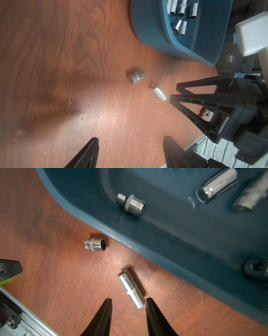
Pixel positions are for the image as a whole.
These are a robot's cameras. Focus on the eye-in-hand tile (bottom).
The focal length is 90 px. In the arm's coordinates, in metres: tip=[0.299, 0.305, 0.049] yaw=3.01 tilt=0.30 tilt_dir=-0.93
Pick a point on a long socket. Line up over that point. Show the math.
Long socket: pixel (130, 288)
Where the gripper would land: (135, 288)
Gap right in the image ≈ -0.006 m
Gap up in the image ≈ 0.000 m
Image right, in the arm's axes = (cos(yaw), sin(yaw)) = (cos(3.01), sin(3.01)) = (-0.991, 0.131)
Image up, in the arm's axes = (-sin(yaw), cos(yaw)) = (-0.131, -0.991)
Move = gap right * image right + gap up * image up = -0.006 * (-0.991, 0.131) + 0.000 * (-0.131, -0.991) = (0.006, -0.001) m
Target = tip + move = (0.299, 0.305) + (0.006, -0.001) = (0.305, 0.304) m
Distance to move = sqrt(0.006^2 + (-0.001)^2) = 0.006 m
Lined up before the move (within 0.02 m)? 0.006 < 0.02, so yes
